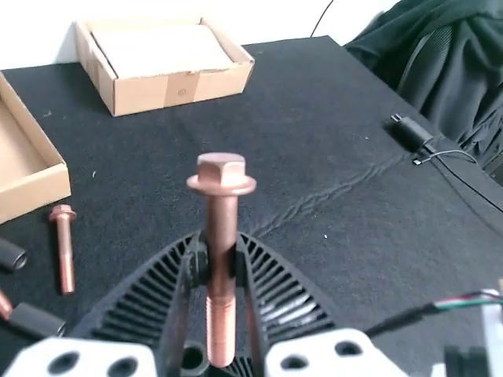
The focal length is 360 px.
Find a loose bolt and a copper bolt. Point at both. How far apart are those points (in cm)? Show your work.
Loose bolt: at (63, 247), depth ~ 26.6 cm
Copper bolt: at (220, 228), depth ~ 11.8 cm
Gap across the image ~ 13.0 cm
Depth gap = 26.6 - 11.8 = 14.8 cm
Straight-line distance = sqrt(gap across the image**2 + depth gap**2) = sqrt(13.0**2 + 14.8**2) = 19.7 cm
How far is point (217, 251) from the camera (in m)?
0.121
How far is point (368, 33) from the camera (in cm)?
70.8
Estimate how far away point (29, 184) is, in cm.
26.1
